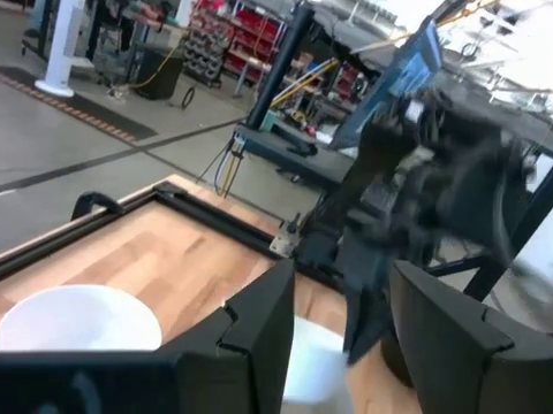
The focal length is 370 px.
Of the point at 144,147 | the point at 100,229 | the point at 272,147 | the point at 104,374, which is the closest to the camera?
the point at 104,374

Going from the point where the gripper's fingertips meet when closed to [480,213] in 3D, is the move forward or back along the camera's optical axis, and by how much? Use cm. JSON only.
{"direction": "forward", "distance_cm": 15.6}

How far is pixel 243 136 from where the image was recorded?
116.2 cm

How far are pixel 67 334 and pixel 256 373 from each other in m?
0.483

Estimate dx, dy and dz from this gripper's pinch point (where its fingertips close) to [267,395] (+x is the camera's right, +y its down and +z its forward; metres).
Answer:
(-0.022, 0.015, -0.038)

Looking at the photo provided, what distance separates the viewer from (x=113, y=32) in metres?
4.125

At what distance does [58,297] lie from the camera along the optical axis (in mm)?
464

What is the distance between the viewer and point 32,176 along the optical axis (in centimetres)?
222.4

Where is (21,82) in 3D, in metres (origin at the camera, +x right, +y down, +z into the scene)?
(-2.125, -1.047, 3.307)

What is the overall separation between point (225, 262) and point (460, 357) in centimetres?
70.5

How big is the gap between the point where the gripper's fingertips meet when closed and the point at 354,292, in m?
0.241

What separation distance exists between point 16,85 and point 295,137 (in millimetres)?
3013

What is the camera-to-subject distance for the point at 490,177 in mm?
256

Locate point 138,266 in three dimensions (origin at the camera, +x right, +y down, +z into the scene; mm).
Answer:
(-230, 100, 649)

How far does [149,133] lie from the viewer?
11.308 feet

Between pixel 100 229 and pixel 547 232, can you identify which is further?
pixel 547 232

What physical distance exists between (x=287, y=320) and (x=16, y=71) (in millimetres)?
4196

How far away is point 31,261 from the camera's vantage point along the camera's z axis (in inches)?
21.87

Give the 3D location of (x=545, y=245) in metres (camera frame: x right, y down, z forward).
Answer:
(2.628, 0.377, 3.393)

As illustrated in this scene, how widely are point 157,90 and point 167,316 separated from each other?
4.324 m

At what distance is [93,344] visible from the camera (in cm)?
45.5

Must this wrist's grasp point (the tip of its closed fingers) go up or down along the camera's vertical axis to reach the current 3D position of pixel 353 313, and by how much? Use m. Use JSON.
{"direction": "down", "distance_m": 0.079}

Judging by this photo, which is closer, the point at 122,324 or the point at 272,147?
the point at 122,324

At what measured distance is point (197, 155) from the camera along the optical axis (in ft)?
11.295

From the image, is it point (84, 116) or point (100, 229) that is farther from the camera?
point (84, 116)

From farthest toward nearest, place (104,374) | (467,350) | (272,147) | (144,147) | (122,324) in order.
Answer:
1. (144,147)
2. (272,147)
3. (122,324)
4. (467,350)
5. (104,374)

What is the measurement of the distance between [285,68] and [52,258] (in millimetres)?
795
